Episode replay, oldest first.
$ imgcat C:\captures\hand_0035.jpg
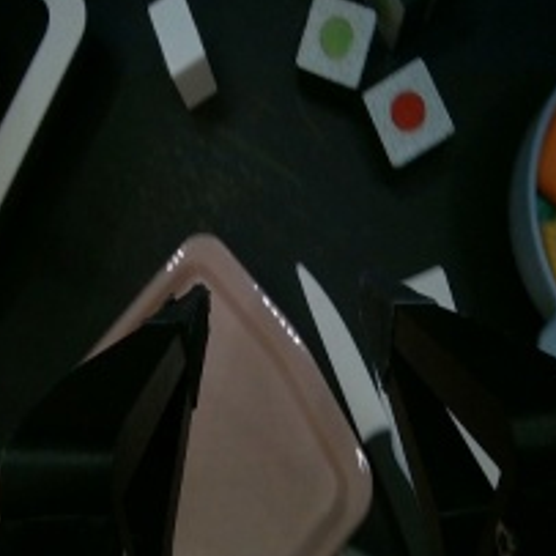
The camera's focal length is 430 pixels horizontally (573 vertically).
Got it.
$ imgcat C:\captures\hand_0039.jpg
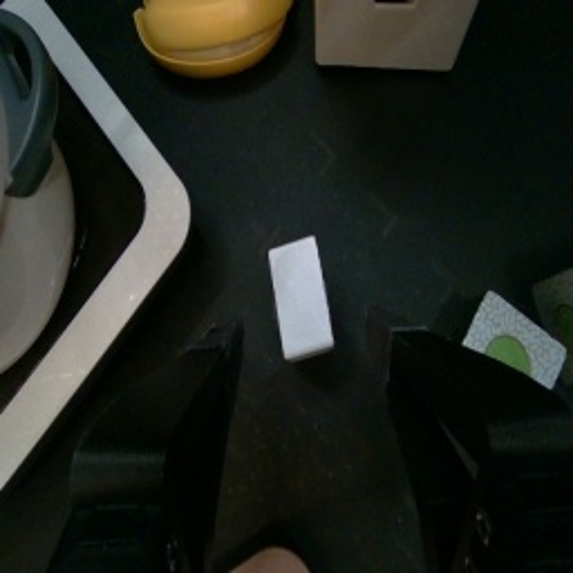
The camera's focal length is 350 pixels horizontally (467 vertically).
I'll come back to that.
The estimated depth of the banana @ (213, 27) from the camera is 18.8 cm.
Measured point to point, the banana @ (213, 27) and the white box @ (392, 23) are 9.4 cm apart.
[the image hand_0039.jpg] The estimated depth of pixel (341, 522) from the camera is 16.7 cm.
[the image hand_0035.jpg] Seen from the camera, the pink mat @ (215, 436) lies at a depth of 24.9 cm.
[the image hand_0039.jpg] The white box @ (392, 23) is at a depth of 17.7 cm.
